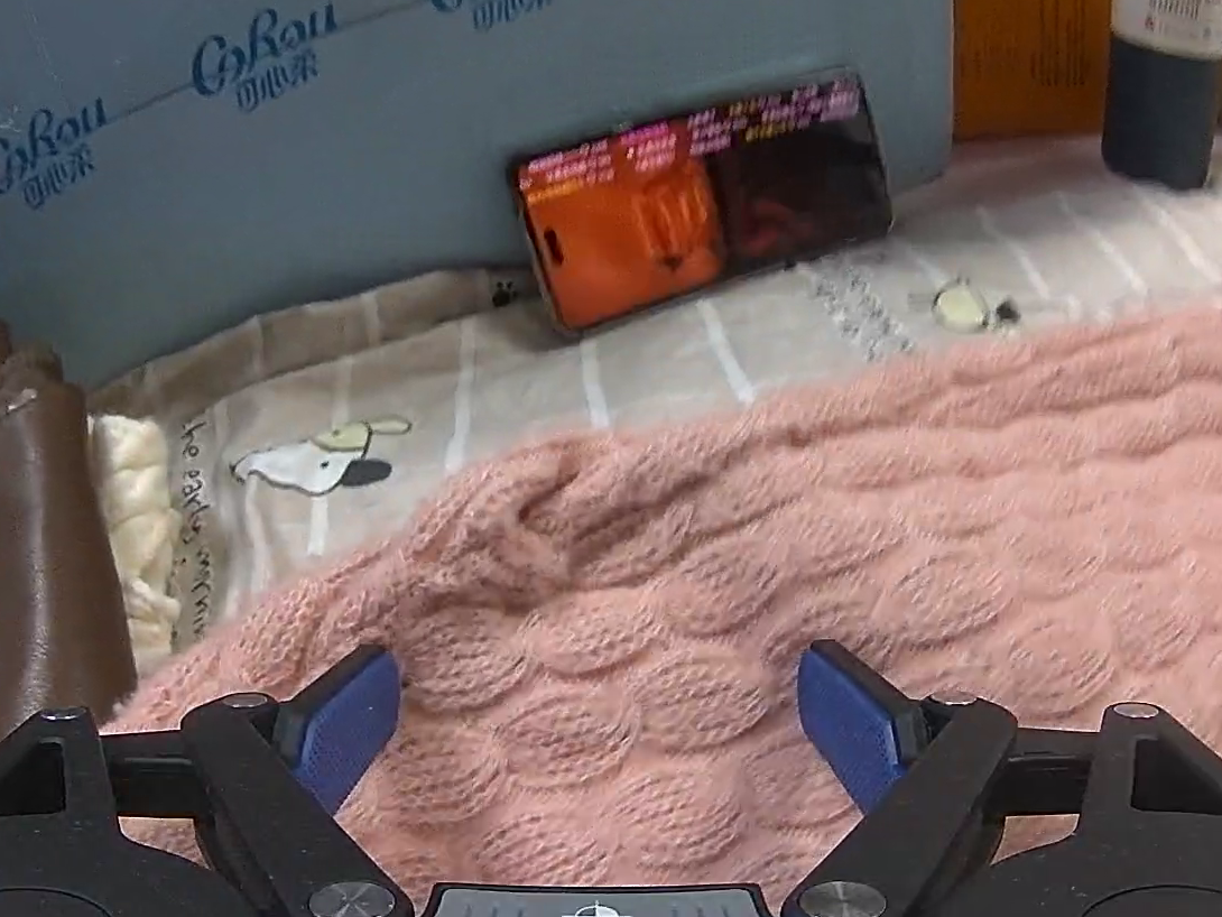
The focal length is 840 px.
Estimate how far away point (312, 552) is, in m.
0.24
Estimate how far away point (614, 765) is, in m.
0.15
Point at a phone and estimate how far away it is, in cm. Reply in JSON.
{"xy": [638, 216], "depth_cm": 31.2}
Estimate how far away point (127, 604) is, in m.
0.18
